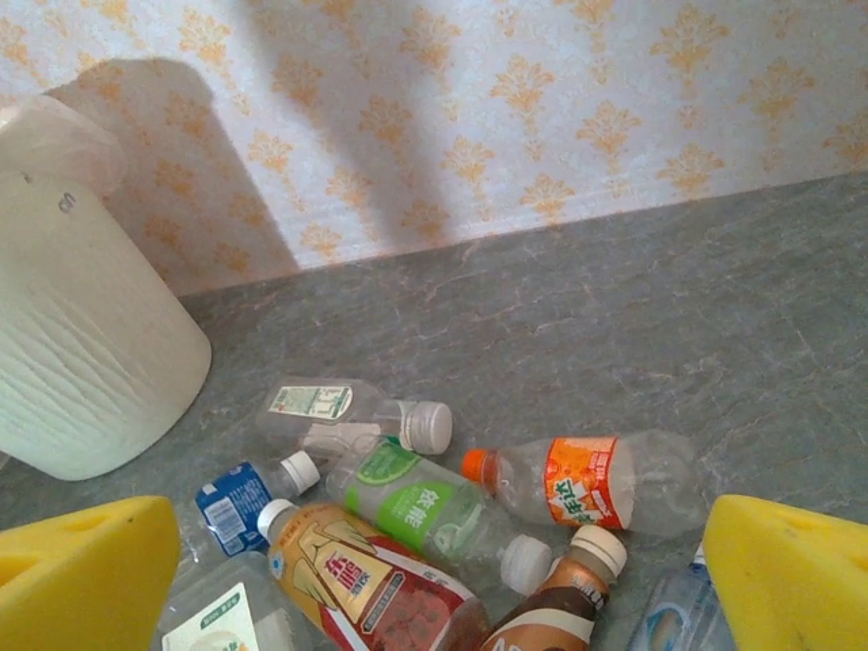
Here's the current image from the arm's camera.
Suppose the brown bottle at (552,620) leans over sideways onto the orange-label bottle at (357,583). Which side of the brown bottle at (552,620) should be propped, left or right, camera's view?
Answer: left
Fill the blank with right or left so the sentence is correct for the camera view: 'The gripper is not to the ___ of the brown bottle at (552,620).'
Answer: right
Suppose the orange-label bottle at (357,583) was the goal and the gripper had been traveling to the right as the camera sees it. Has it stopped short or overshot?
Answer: overshot
